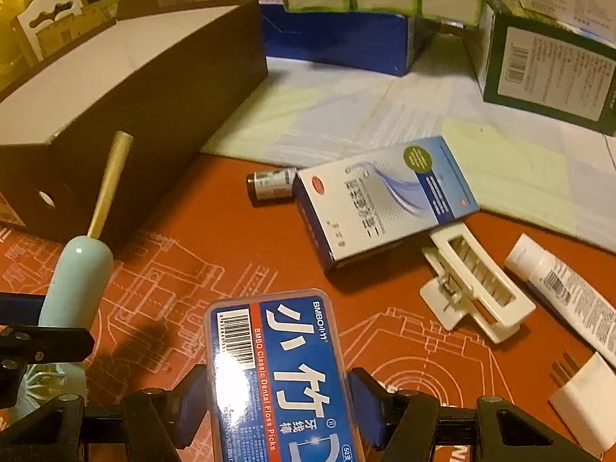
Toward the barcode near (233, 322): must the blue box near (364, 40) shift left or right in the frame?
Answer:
left
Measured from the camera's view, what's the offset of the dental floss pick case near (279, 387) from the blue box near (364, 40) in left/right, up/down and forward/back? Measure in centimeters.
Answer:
10.9 centimeters to the left, 34.9 centimeters down, 29.0 centimeters back
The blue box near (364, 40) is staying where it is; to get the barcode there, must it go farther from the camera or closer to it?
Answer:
farther
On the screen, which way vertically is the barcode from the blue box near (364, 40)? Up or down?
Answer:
down
